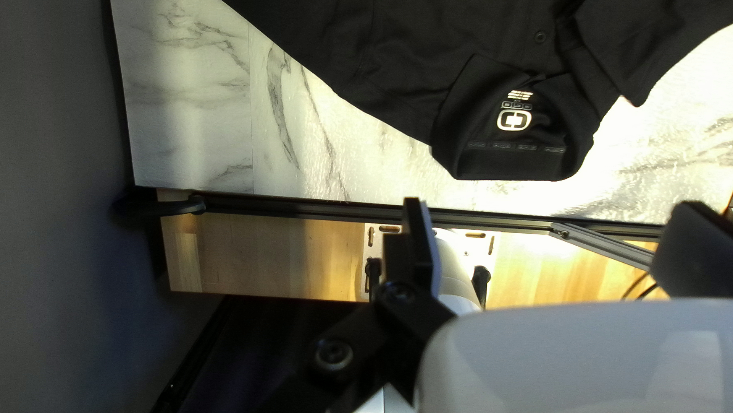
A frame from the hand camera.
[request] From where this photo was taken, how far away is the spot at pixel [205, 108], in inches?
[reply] Close to 20.1 inches.
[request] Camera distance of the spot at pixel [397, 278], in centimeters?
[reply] It's roughly 10.9 centimeters from the lens.
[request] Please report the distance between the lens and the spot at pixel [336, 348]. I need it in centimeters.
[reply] The depth is 9.2 centimeters.
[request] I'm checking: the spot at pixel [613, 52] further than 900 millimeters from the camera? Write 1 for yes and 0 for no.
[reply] 0
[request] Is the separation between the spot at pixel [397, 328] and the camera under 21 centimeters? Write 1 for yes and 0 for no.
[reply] 1
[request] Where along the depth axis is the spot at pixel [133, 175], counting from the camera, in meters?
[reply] Roughly 0.546 meters.
